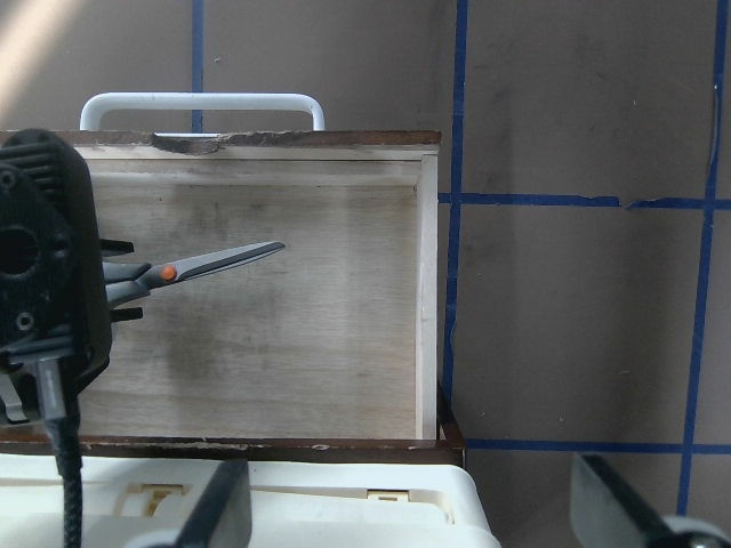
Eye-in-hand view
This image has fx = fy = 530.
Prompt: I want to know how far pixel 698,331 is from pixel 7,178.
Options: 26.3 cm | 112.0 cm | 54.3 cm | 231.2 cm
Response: 54.3 cm

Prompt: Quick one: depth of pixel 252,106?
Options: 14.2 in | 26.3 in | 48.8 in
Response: 14.2 in

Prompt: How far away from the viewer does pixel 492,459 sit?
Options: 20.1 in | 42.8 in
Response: 20.1 in

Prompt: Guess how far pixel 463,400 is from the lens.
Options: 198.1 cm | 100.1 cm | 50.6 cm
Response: 50.6 cm

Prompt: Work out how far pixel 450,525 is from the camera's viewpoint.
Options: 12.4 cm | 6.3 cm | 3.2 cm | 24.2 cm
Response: 24.2 cm

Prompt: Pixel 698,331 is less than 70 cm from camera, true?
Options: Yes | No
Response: Yes

